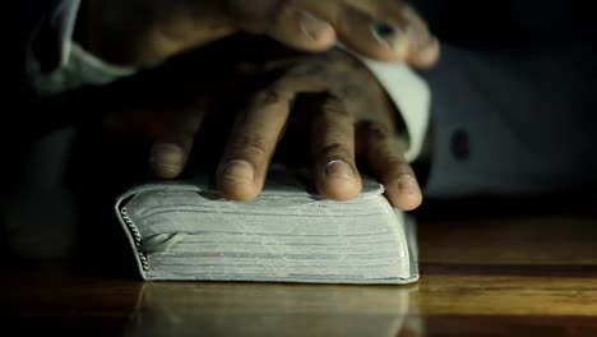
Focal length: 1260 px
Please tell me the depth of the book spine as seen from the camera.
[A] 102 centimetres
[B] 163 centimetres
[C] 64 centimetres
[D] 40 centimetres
[C]
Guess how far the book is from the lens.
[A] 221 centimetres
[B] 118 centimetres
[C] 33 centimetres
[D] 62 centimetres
[D]
